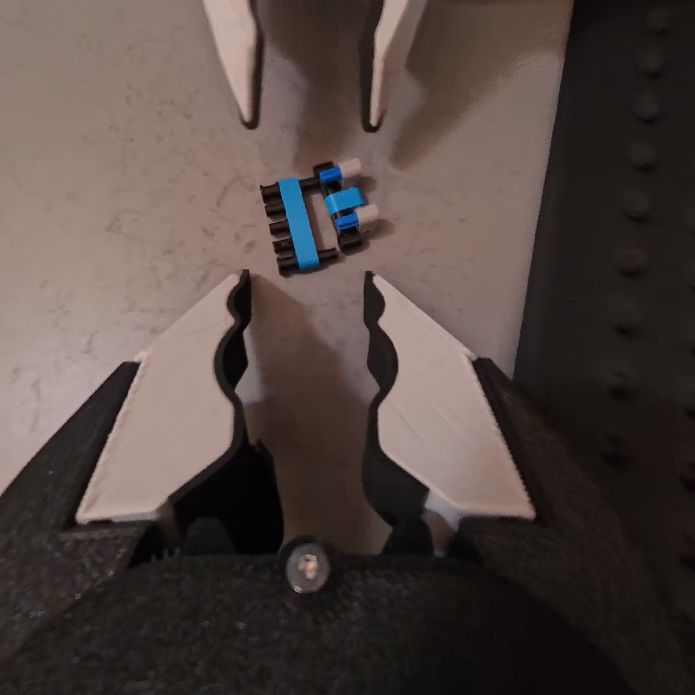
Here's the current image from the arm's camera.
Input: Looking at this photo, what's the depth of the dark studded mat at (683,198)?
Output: 15.0 centimetres
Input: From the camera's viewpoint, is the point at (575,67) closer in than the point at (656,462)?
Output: No
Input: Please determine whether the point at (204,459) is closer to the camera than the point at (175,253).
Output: Yes
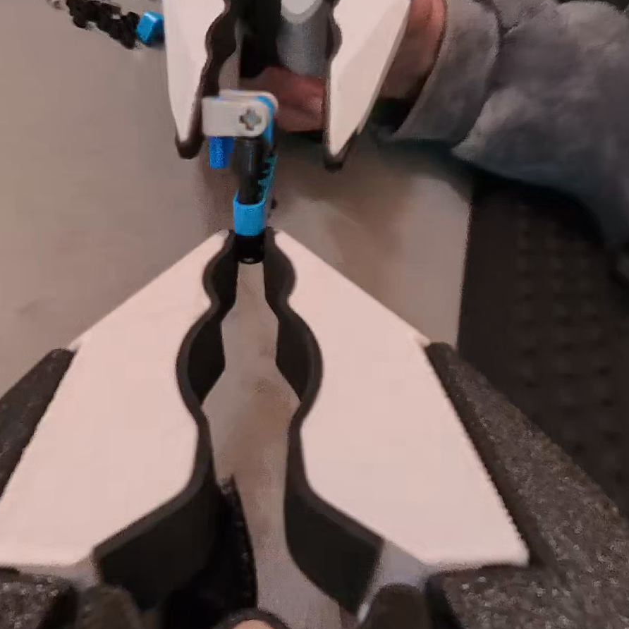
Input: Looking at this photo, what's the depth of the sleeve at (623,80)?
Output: 35.1 centimetres
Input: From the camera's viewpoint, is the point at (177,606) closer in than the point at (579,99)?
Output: Yes
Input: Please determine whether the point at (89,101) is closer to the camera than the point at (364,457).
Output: No
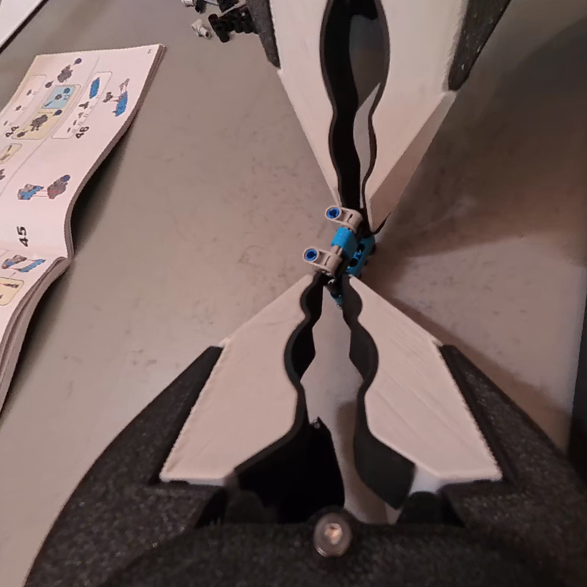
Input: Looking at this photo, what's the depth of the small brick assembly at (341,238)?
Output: 14.4 centimetres
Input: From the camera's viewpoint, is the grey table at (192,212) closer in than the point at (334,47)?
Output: No
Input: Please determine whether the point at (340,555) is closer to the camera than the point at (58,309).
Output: Yes
